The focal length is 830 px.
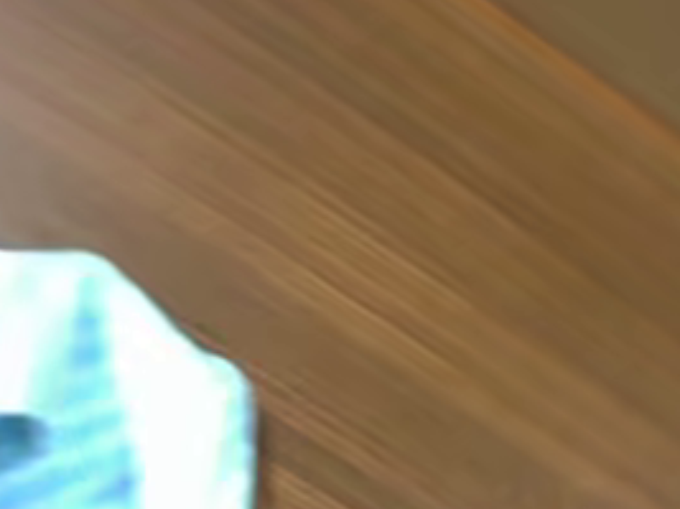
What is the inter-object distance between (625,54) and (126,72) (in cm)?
20.9

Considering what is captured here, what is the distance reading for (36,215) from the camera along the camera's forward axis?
0.29m

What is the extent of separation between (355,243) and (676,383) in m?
0.14

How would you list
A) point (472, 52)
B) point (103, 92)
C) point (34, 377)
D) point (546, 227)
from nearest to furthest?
point (34, 377) → point (103, 92) → point (546, 227) → point (472, 52)

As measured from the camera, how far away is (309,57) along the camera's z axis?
34.3 cm

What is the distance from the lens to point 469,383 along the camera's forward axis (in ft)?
1.00

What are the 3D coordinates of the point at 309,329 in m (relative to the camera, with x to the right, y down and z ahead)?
(-0.010, 0.027, 0.298)

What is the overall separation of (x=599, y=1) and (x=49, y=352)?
25.5 cm

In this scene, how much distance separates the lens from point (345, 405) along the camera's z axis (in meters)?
0.29

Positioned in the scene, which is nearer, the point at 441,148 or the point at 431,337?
the point at 431,337

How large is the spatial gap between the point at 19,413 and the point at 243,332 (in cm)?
7.3

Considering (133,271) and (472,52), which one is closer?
(133,271)

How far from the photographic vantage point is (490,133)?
1.150ft

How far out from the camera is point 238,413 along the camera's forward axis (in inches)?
10.85

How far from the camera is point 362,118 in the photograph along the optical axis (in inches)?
13.30

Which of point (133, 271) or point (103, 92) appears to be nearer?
point (133, 271)

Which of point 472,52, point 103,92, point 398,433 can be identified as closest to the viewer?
point 398,433

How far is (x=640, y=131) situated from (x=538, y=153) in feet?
0.19

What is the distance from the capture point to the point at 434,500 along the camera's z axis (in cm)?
28.4

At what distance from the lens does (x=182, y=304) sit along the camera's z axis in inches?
11.45

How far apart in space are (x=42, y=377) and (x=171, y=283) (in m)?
0.05

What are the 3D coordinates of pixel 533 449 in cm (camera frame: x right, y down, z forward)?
(7.3, 7.3, 29.9)

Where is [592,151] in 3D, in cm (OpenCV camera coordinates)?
(11.4, -4.6, 36.0)
